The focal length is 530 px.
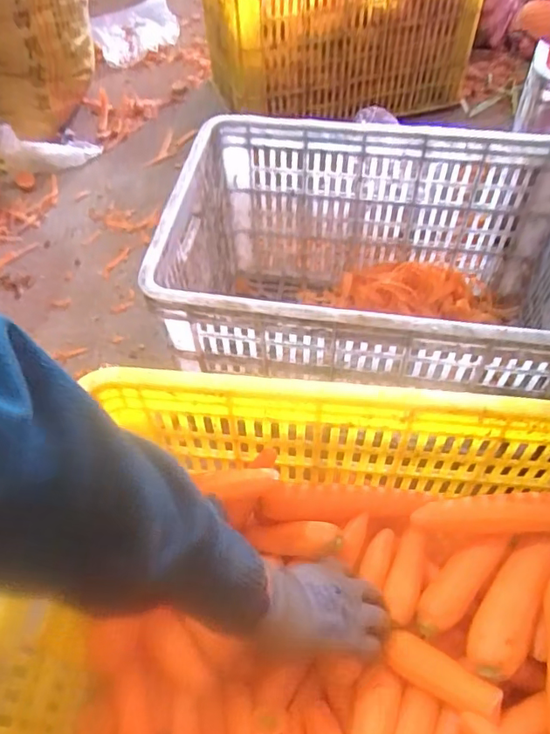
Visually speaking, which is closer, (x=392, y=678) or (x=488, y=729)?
(x=488, y=729)

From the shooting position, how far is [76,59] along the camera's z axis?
1411 millimetres

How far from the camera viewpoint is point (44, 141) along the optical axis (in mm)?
1306

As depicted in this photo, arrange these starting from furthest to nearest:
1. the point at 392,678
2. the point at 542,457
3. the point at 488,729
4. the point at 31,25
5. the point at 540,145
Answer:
the point at 31,25
the point at 540,145
the point at 542,457
the point at 392,678
the point at 488,729

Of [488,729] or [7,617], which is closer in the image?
[7,617]

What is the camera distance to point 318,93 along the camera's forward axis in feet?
4.10

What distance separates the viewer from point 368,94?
1.34m

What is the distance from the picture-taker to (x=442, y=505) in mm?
503

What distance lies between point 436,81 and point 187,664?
1.33 meters

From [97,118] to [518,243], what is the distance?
3.688 feet

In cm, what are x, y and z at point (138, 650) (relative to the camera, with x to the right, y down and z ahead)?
(-13.7, 28.6, 49.7)

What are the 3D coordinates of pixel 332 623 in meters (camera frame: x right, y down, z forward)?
(0.049, 0.220, 0.425)

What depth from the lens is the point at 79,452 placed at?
271 millimetres

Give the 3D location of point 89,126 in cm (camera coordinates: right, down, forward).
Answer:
(-47.8, -60.1, 151.2)

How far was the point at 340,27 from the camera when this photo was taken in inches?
47.13

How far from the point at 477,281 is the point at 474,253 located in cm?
5.0

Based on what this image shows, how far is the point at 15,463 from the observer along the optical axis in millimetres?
235

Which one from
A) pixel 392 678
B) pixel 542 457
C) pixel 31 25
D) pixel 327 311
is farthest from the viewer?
pixel 31 25

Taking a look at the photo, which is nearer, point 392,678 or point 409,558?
point 392,678

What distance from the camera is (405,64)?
1267 millimetres

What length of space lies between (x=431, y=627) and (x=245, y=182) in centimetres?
70.4

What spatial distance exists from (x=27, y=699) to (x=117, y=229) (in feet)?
3.07

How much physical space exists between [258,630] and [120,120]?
139.1cm
